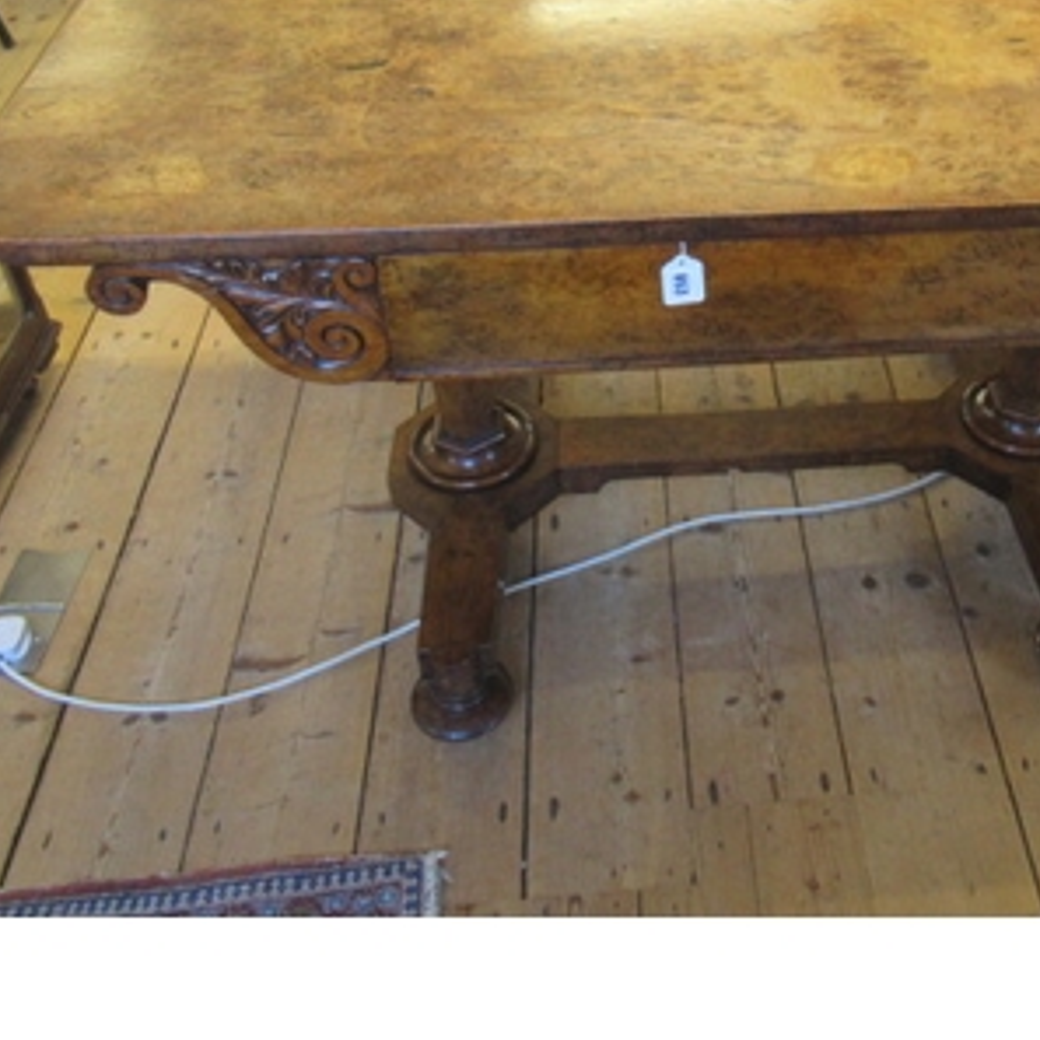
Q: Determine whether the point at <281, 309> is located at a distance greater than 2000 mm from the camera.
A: No.
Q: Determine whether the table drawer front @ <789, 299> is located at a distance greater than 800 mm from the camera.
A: Yes.
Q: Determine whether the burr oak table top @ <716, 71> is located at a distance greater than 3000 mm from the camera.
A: No.
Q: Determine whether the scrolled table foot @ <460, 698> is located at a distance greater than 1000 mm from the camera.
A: Yes.
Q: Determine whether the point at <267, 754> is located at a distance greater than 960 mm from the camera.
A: Yes.
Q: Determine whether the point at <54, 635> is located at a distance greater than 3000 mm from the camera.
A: No.
